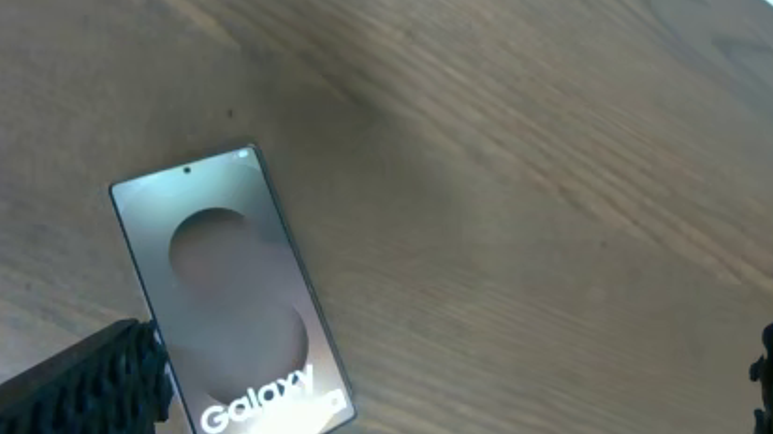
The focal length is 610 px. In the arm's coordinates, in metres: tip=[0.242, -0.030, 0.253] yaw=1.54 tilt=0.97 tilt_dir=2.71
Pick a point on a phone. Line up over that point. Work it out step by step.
Phone: pixel (229, 290)
Spot straight below the gripper: (219, 387)
Error right in the picture ≈ -0.002 m
Error up in the picture ≈ 0.047 m
Picture right, in the arm's axes = (cos(yaw), sin(yaw)) = (cos(1.54), sin(1.54)) = (0.031, 1.000)
Picture up, in the arm's axes = (-sin(yaw), cos(yaw)) = (-1.000, 0.031)
Move = error right * picture right + error up * picture up = -0.002 * (0.031, 1.000) + 0.047 * (-1.000, 0.031) = (-0.047, -0.001) m
Goal = tip + move = (0.242, -0.030) + (-0.047, -0.001) = (0.195, -0.031) m
Distance to move = sqrt((-0.047)^2 + (-0.001)^2) = 0.047 m
Already lined up (within 0.02 m)? 0.047 >= 0.02, so no
